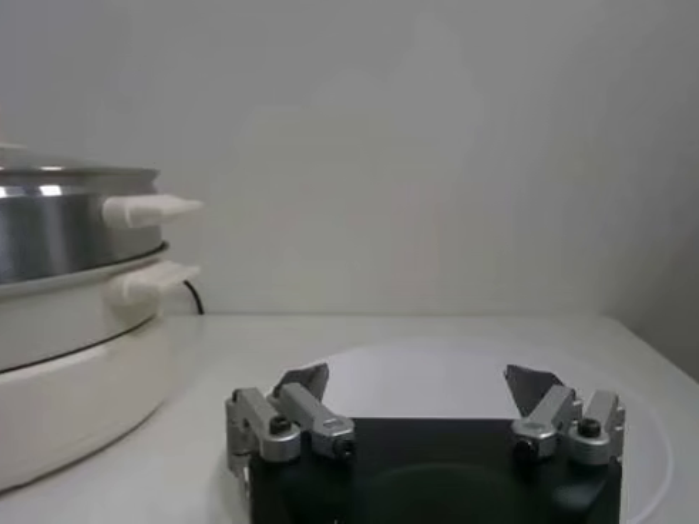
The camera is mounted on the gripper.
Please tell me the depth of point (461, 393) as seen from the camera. About 0.448 m from the camera.
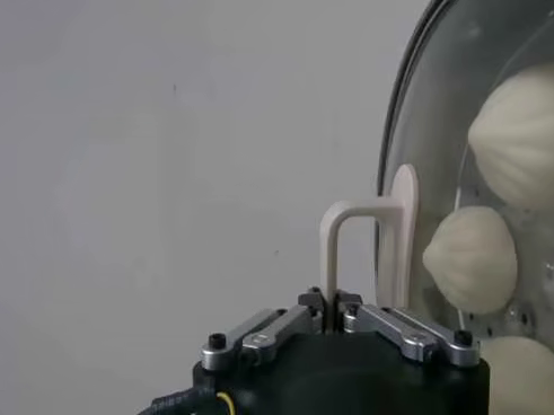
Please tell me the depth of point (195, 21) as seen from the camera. About 0.484 m from the camera.
